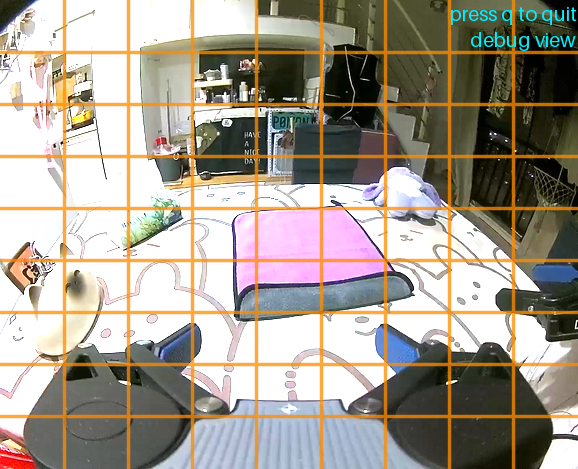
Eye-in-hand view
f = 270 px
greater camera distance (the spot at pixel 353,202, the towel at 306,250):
the spot at pixel 353,202
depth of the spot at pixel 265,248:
20.4 inches
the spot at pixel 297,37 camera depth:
60.2 inches
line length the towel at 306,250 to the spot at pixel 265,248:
3.2 inches
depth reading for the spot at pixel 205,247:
20.6 inches
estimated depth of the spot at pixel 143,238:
20.9 inches
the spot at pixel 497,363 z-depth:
2.7 inches
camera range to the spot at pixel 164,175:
81.5 inches
